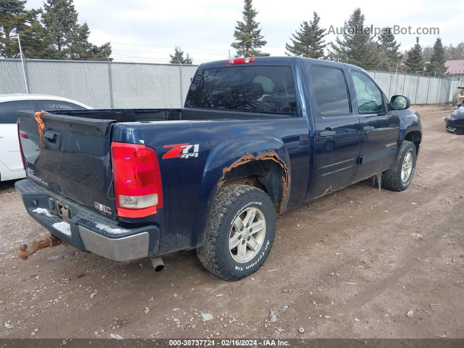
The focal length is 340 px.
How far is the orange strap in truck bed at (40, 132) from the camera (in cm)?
293.4
